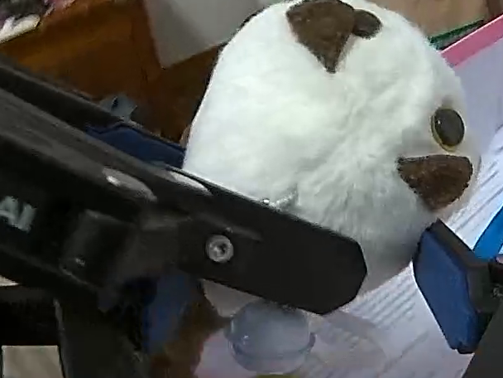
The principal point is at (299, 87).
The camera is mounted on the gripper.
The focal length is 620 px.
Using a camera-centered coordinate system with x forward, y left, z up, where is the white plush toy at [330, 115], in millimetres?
(124, -5, -4)

